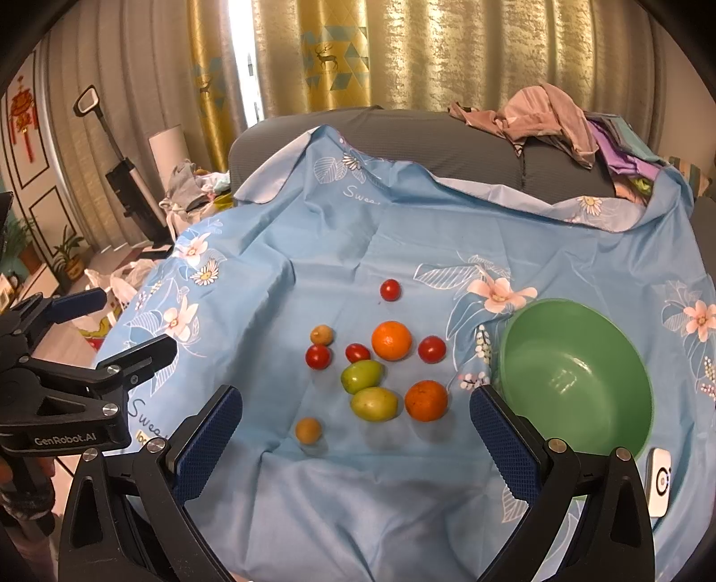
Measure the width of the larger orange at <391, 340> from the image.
Approximately 44 mm.

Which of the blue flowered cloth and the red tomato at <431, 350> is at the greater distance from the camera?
The red tomato.

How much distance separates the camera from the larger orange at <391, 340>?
Approximately 292 mm.

